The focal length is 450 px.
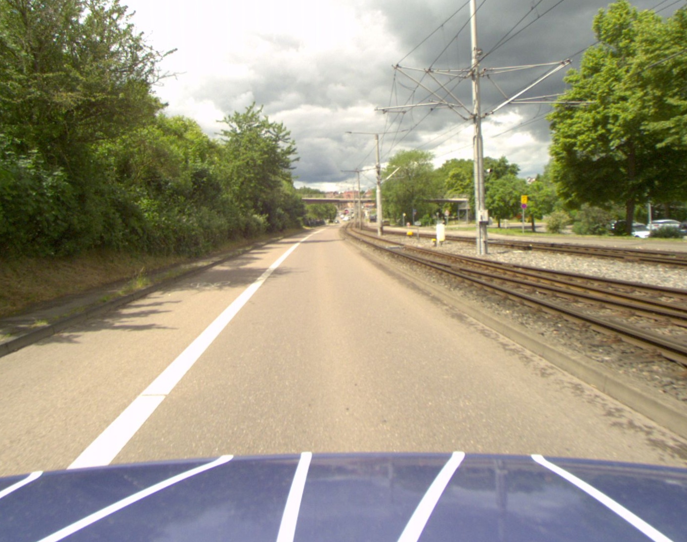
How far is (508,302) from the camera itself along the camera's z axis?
8.71 m

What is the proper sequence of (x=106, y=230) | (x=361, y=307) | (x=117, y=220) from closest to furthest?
(x=361, y=307) → (x=117, y=220) → (x=106, y=230)

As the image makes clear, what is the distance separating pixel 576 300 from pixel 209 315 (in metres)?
6.92

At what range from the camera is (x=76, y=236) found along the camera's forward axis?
10.8 m

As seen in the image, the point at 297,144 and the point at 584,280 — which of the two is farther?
the point at 297,144

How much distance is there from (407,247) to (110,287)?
16.8 m

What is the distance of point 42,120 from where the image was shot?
9.69m

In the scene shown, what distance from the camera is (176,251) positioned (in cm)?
1809

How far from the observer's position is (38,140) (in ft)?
31.9

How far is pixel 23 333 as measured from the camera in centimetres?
648

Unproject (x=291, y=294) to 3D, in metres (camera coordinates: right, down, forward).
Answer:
(-1.32, 0.53, 10.73)

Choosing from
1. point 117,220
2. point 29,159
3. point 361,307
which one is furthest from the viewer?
point 117,220

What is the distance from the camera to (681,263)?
41.4 ft

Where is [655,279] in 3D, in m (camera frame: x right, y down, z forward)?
(7.01, 0.13, 10.97)

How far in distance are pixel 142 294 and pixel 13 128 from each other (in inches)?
214

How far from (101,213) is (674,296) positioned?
13.1 metres

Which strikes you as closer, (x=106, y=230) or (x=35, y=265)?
(x=35, y=265)

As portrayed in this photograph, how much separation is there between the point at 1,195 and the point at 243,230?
91.6 feet

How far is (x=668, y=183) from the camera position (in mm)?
26591

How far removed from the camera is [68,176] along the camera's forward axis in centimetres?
1078

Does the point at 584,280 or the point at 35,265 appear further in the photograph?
the point at 584,280

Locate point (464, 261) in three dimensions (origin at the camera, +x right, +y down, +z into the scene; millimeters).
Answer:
(3996, -390, 15776)

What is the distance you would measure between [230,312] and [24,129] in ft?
24.0
